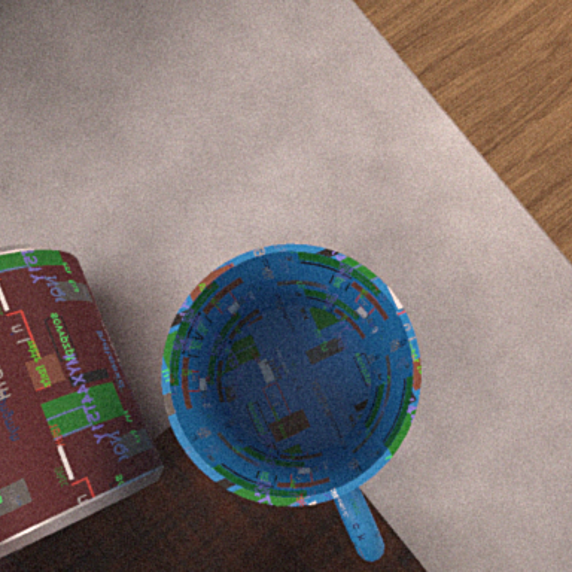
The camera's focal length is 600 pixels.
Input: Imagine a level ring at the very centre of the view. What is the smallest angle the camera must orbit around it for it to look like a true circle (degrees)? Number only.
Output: 11
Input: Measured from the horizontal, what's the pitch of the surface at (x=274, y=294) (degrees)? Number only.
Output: 85
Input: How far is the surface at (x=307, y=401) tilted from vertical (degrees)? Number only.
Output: 90
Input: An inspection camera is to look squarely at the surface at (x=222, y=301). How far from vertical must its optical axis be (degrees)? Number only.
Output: 87
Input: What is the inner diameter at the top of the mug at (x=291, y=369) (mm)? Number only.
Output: 81
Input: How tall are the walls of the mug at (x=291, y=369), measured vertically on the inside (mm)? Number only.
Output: 87
